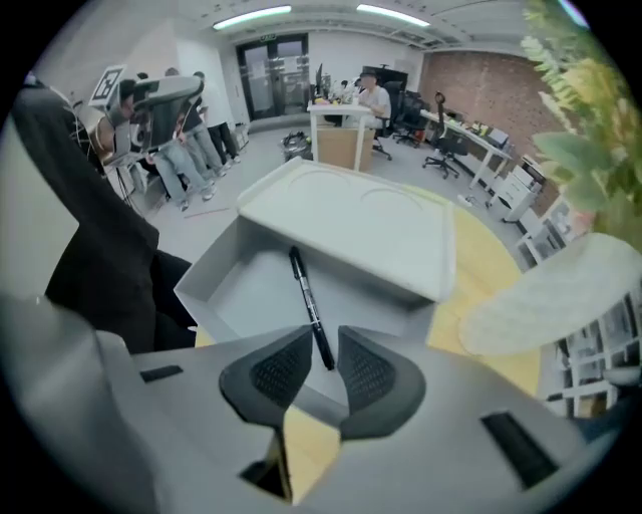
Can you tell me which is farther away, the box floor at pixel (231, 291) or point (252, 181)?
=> point (252, 181)
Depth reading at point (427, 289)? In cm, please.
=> 10.7cm
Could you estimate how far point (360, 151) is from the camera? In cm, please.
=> 149.9cm
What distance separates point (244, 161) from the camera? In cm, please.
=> 217.3cm
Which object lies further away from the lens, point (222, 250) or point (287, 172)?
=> point (287, 172)
